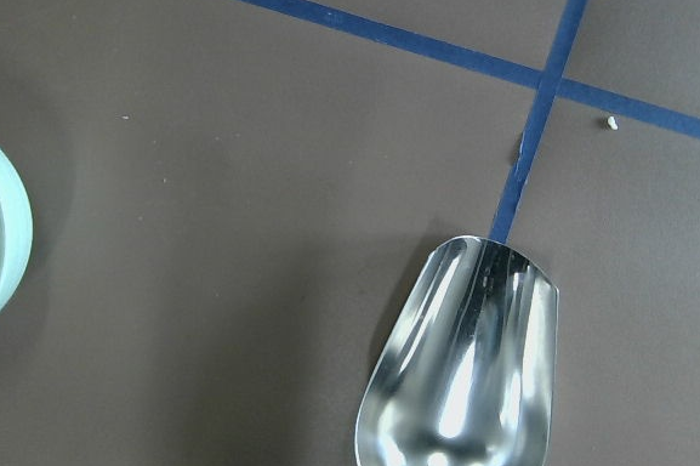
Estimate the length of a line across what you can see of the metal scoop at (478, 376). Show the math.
True size: about 9.5 cm
Edges: (374, 369), (552, 381)
Size in the image = sqrt((552 - 374)^2 + (381 - 369)^2) = 178 px
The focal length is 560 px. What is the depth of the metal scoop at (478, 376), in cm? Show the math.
Distance = focal length * true size / size in the image = 560 * 9.5 / 178 = 29.9 cm
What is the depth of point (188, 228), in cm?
31.4
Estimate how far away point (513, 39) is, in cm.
30.0
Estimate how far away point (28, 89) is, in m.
0.310
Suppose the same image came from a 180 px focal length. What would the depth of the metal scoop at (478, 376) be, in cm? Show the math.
Distance = focal length * true size / size in the image = 180 * 9.5 / 178 = 9.6 cm
